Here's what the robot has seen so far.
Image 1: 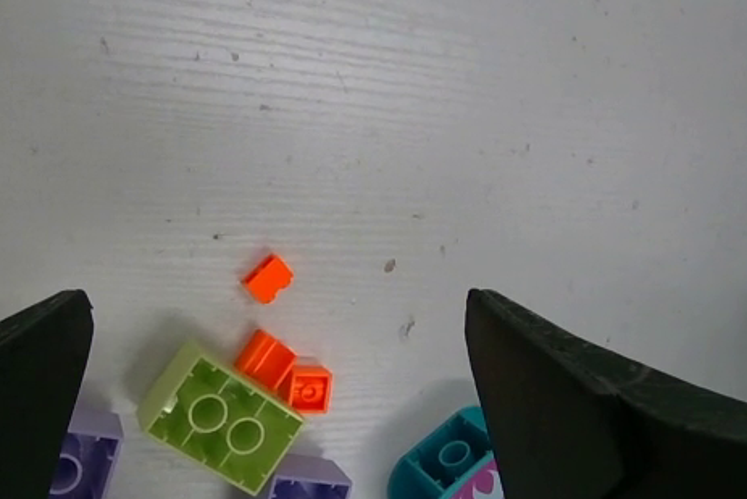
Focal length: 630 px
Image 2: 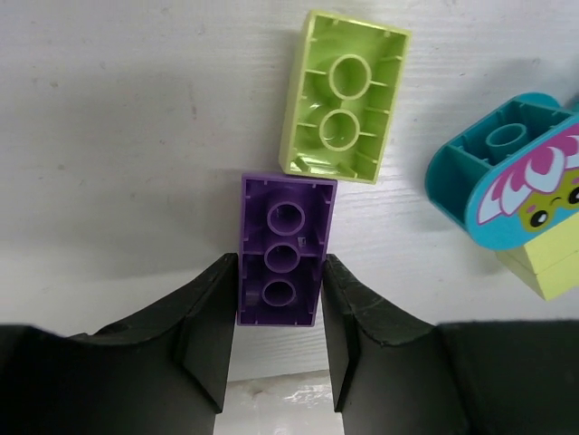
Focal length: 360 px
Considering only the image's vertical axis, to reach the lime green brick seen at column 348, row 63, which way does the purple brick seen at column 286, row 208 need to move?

up

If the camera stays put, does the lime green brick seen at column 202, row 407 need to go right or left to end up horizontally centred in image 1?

right

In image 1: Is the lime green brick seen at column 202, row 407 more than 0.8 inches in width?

yes

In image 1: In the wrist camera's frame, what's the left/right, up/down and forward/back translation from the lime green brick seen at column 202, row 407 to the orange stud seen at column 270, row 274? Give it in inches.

right: 0.9; up: 1.7; forward: 0.6

